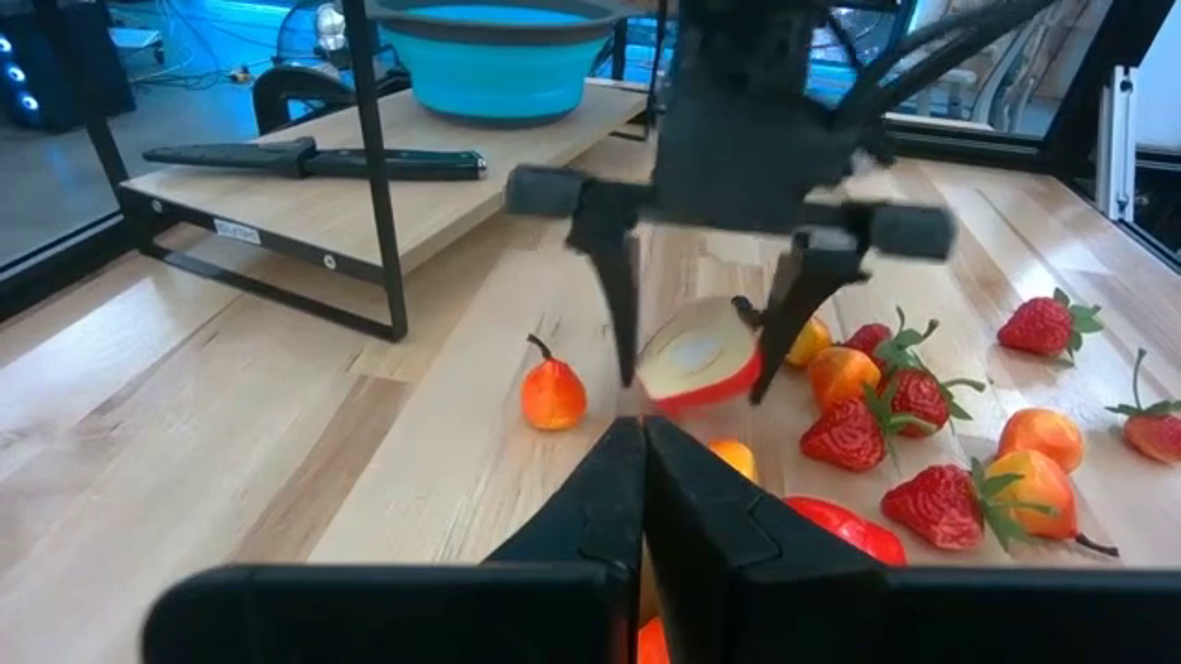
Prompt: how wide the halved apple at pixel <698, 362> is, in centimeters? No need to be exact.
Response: approx. 5 centimeters

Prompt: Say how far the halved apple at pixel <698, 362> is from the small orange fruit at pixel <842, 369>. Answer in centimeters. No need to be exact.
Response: approx. 8 centimeters

